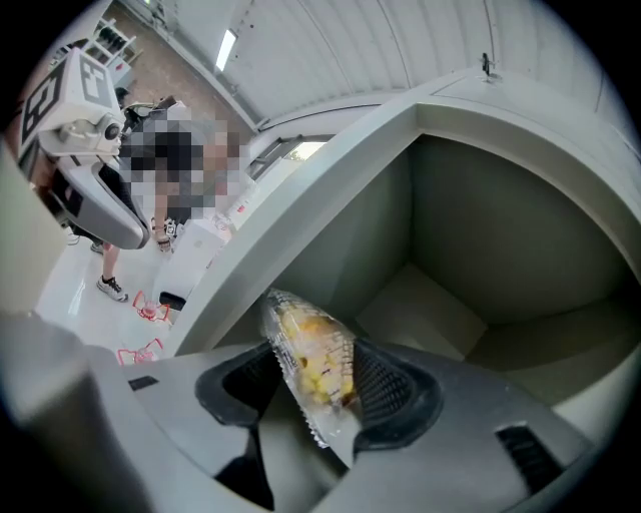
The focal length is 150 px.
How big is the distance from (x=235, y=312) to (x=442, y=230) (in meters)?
0.277

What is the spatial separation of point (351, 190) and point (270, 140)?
4.004 metres

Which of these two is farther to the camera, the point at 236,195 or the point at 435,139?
the point at 236,195

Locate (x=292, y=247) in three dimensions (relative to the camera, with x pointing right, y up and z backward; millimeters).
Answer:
(-17, 8, -90)

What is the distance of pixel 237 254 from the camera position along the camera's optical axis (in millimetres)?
81

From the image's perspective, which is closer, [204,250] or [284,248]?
[284,248]

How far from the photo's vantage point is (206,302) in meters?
0.079

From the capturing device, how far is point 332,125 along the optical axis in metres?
1.580

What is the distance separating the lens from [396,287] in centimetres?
39.5

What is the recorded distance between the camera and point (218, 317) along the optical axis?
0.087 metres

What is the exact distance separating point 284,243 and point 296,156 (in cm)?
242.7

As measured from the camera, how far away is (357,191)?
92 millimetres

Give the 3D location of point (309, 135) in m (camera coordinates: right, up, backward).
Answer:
(-0.172, 2.066, -2.086)

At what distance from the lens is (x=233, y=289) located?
0.083 m

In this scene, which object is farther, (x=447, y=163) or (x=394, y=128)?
(x=447, y=163)

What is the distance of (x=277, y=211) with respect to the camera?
7.9 cm

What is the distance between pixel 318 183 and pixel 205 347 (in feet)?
0.470
